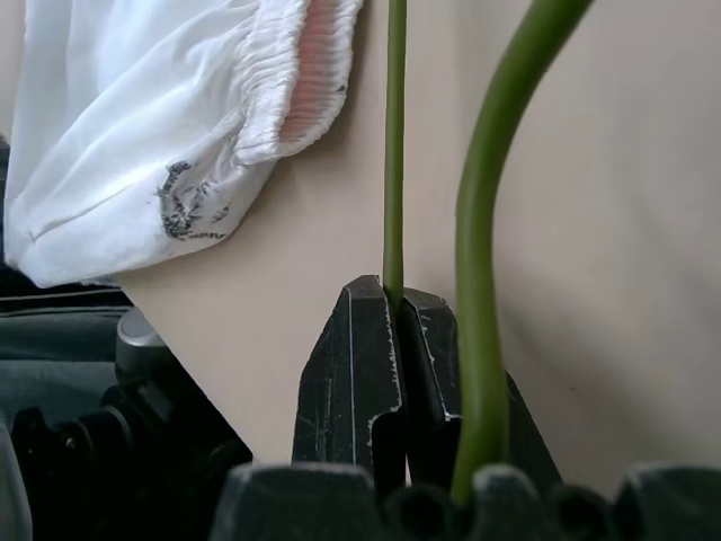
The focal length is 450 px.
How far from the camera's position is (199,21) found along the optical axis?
15.9cm

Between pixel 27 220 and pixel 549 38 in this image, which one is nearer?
pixel 549 38

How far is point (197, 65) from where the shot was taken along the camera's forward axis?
0.514 feet

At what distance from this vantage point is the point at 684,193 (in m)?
0.09

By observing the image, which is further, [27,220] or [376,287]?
[27,220]

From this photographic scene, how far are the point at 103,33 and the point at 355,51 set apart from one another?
207 mm

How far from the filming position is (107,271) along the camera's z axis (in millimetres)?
198

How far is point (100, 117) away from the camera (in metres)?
0.19

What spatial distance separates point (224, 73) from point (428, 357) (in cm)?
12.7

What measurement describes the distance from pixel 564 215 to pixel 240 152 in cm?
9.7

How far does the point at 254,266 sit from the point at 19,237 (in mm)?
182

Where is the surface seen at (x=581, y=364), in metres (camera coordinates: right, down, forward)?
(0.047, 0.020, 0.094)

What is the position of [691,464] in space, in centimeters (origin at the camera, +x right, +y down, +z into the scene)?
(6.2, 3.6, 8.3)

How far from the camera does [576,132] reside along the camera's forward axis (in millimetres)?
98

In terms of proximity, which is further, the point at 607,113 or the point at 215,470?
the point at 215,470

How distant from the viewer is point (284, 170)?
153 millimetres

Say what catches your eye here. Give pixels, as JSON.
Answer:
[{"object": "hanger", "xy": [484, 227]}]

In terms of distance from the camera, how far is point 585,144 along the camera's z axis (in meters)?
0.10
